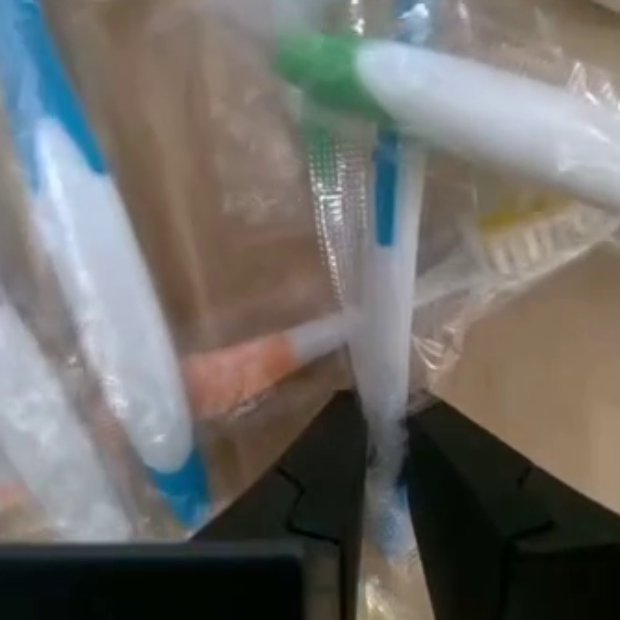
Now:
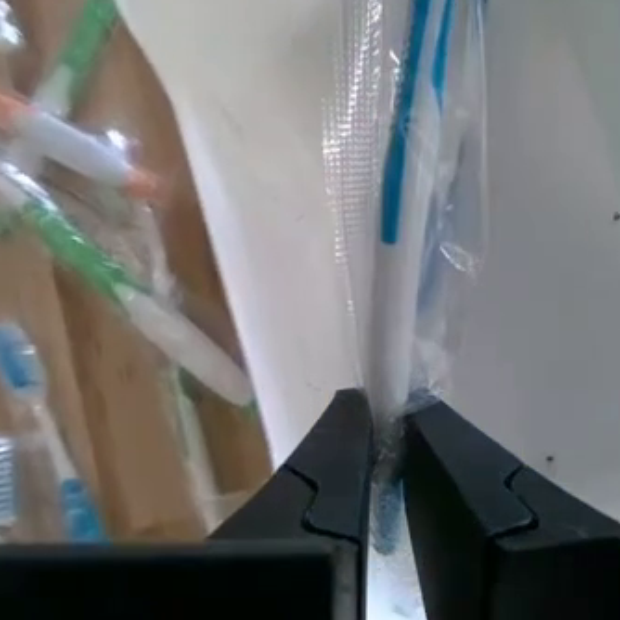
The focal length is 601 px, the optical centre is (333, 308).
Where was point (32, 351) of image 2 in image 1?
out of view
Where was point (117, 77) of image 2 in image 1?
out of view
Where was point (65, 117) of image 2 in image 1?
out of view
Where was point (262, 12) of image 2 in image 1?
out of view
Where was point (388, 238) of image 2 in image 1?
moved
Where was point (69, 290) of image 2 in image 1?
out of view
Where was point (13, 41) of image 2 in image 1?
out of view
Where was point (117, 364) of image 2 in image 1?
out of view
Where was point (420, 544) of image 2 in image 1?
on the gripper
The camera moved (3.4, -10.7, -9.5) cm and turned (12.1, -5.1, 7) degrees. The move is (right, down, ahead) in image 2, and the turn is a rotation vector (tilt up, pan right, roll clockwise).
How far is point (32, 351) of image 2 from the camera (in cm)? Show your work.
Match in image 1: out of view, so can't triangulate
Depth ≈ 22.7 cm
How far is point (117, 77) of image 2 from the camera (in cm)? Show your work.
Match in image 1: out of view, so can't triangulate
Depth ≈ 23.4 cm
